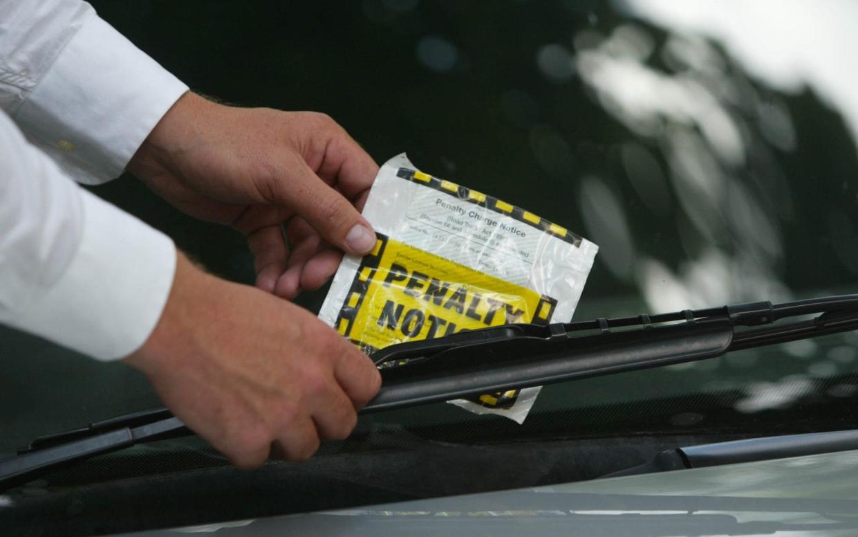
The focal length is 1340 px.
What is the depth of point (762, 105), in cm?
77.9
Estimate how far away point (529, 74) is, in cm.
78.1
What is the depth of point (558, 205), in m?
0.758
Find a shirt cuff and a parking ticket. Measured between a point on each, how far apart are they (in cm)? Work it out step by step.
Shirt cuff: at (97, 104), depth ≈ 77.7 cm
Parking ticket: at (453, 270), depth ≈ 73.0 cm
Gap across the image ≈ 22.7 cm
Depth gap = 77.7 − 73.0 = 4.7 cm
Distance = √(gap across the image² + depth gap²) = √(22.7² + 4.7²) = 23.2 cm
